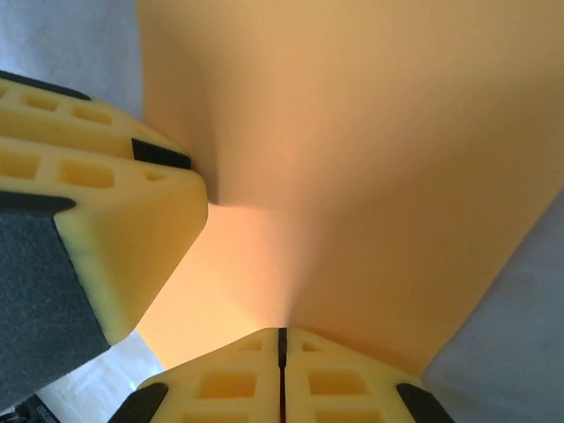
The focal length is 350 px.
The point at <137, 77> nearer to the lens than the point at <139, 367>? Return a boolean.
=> True
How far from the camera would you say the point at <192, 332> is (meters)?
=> 0.130 m
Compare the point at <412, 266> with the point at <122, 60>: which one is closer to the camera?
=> The point at <412, 266>
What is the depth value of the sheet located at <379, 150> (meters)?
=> 0.066 m
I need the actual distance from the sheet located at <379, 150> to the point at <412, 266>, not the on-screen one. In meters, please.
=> 0.024 m
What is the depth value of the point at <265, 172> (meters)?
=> 0.084 m
